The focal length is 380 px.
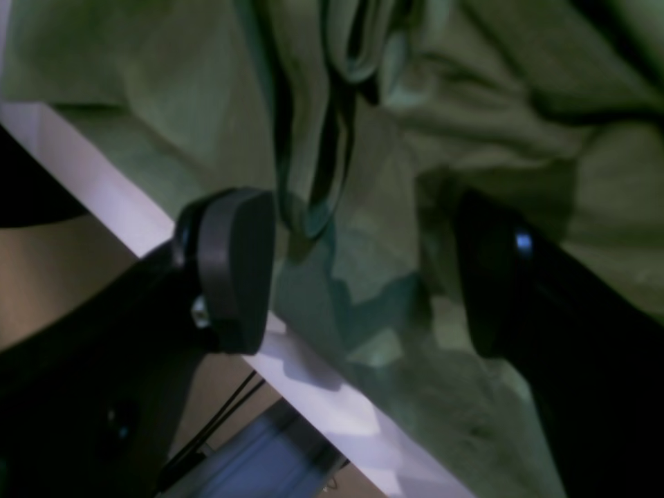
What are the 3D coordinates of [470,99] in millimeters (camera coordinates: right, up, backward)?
(35, 38, -94)

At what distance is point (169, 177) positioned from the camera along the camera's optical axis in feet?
0.61

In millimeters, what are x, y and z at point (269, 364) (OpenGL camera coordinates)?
(-30, -55, -185)

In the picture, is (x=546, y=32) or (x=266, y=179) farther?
(x=266, y=179)

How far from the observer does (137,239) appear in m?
0.22

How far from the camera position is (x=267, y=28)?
11.6cm

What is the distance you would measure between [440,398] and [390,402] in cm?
2.2

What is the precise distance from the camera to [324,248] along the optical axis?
145 mm

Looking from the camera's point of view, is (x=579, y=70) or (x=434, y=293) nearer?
(x=579, y=70)

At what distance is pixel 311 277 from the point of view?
0.495 feet

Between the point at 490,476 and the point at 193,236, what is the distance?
0.412ft

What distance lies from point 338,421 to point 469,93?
0.14m

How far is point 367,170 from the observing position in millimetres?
126

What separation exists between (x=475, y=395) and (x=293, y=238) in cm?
8.7

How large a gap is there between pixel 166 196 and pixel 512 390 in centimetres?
16.8

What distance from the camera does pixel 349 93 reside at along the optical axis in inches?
4.54

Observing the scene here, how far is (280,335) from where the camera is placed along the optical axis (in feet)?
0.57

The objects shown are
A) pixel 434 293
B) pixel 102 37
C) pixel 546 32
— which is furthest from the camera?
pixel 102 37

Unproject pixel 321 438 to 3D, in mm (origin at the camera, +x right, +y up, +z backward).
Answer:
(-6, -125, -251)

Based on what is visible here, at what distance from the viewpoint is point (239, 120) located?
0.15 metres

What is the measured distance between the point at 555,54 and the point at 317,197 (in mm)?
82

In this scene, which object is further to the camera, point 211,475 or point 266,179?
point 211,475

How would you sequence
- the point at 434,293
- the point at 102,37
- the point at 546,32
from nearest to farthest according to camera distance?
the point at 546,32 < the point at 434,293 < the point at 102,37
